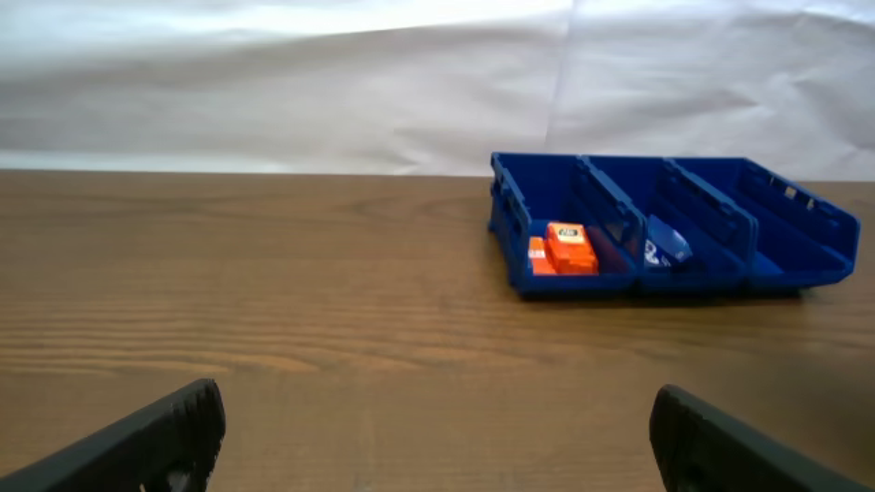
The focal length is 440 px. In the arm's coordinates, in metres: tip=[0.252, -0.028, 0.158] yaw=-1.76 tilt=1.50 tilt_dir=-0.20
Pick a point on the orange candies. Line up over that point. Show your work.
Orange candies: at (565, 249)
Spot straight below the gripper: below the picture
Offset right in the picture ≈ 0.116 m
Offset up in the picture ≈ 0.293 m
Picture right, in the arm's axes = (cos(yaw), sin(yaw)) = (cos(-1.76), sin(-1.76)) = (-0.188, -0.982)
Picture up, in the arm's axes = (-sin(yaw), cos(yaw)) = (0.982, -0.188)
Move = offset right × picture right + offset up × picture up = 0.116 × (-0.188, -0.982) + 0.293 × (0.982, -0.188) = (0.266, -0.169) m
Goal = tip + move = (0.252, -0.028) + (0.266, -0.169) = (0.518, -0.197) m
Distance to move = √(0.266² + (-0.169)²) = 0.315 m
Lined up to begin with (within 0.02 m)? 0.315 ≥ 0.02, so no
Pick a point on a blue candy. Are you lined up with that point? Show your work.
Blue candy: at (666, 249)
Spot straight below the gripper: below the picture
Offset right in the picture ≈ 0.214 m
Offset up in the picture ≈ 0.306 m
Picture right, in the arm's axes = (cos(yaw), sin(yaw)) = (cos(-1.76), sin(-1.76)) = (-0.188, -0.982)
Picture up, in the arm's axes = (-sin(yaw), cos(yaw)) = (0.982, -0.188)
Move = offset right × picture right + offset up × picture up = 0.214 × (-0.188, -0.982) + 0.306 × (0.982, -0.188) = (0.260, -0.268) m
Goal = tip + move = (0.252, -0.028) + (0.260, -0.268) = (0.512, -0.296) m
Distance to move = √(0.260² + (-0.268)²) = 0.373 m
Lined up (within 0.02 m)? 0.373 ≥ 0.02, so no
